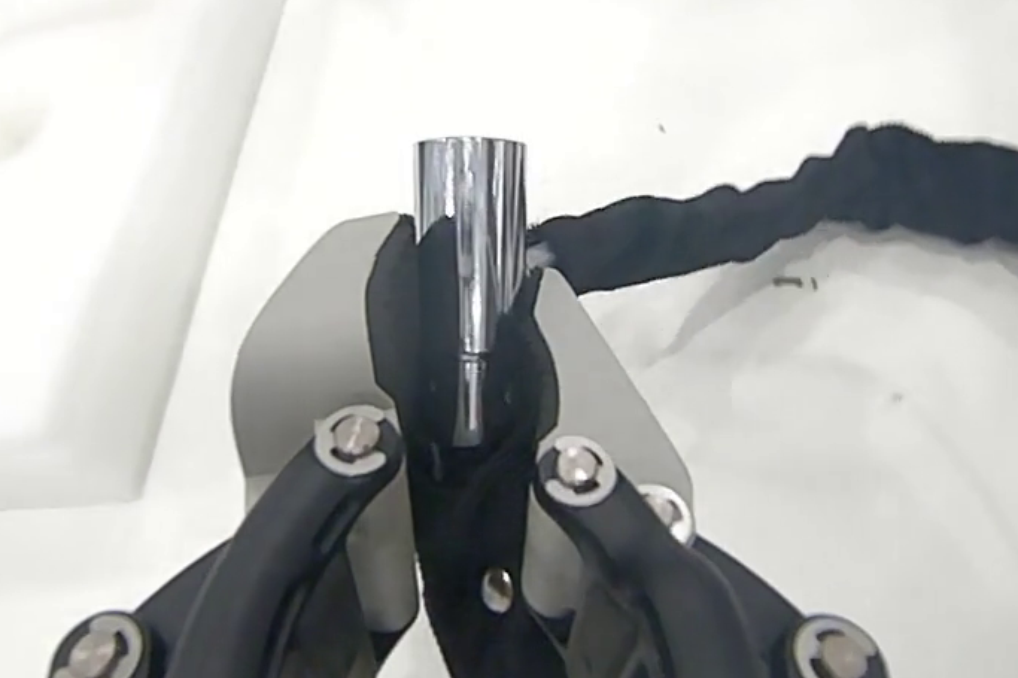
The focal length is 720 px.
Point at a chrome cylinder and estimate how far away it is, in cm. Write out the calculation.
Location: (467, 187)
Opposite edges: (470, 137), (470, 446)
Span in pixels = 446 - 137 = 309 px
Actual span ≈ 5.2 cm
Depth = focal length * actual span / span in pixels = 720 * 5.2 / 309 = 12.1 cm
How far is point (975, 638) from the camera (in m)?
0.148
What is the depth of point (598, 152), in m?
0.256
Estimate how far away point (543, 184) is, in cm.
25.4
